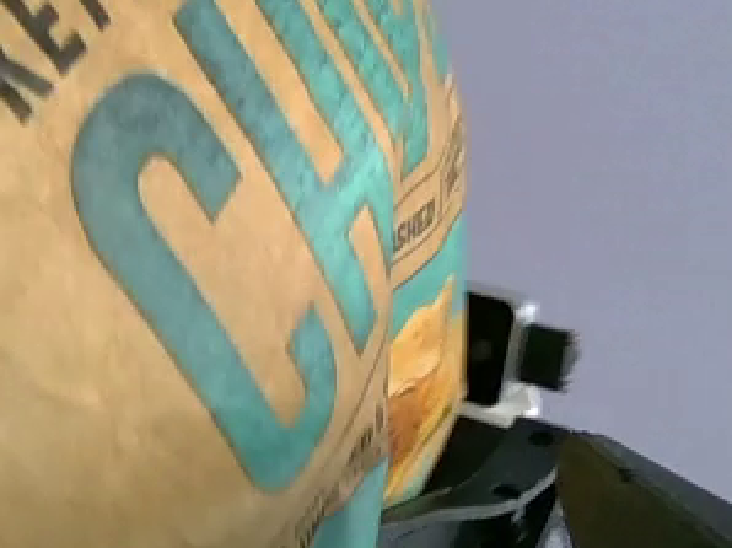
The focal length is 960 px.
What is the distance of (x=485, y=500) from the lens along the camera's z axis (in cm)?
26.0

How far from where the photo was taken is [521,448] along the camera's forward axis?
29.6 cm

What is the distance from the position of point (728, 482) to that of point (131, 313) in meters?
0.69

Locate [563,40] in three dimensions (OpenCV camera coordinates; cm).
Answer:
(14.4, -17.0, 72.6)

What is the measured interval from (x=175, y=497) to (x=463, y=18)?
692 mm

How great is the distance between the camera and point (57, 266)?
81 mm

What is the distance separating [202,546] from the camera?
9.4cm

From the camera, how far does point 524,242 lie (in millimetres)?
737

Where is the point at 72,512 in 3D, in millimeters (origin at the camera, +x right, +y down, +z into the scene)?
(-26, 21, 82)

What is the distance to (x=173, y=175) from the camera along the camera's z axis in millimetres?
90

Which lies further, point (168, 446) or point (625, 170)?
point (625, 170)

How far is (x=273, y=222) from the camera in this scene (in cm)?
9.9

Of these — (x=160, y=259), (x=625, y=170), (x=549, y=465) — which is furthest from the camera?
(x=625, y=170)

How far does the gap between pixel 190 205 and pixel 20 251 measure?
0.061 ft

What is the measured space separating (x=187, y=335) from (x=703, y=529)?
6.0 cm

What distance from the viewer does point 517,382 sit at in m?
0.36

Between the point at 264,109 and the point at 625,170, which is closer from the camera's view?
the point at 264,109

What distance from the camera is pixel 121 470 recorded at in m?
0.09

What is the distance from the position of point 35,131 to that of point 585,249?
2.208 feet

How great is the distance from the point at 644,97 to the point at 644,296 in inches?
5.64

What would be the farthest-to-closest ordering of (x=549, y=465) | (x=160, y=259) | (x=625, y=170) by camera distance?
(x=625, y=170)
(x=549, y=465)
(x=160, y=259)

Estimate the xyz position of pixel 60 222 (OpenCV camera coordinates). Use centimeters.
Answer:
(-2.6, -0.4, 8.1)

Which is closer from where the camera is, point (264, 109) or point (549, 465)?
point (264, 109)
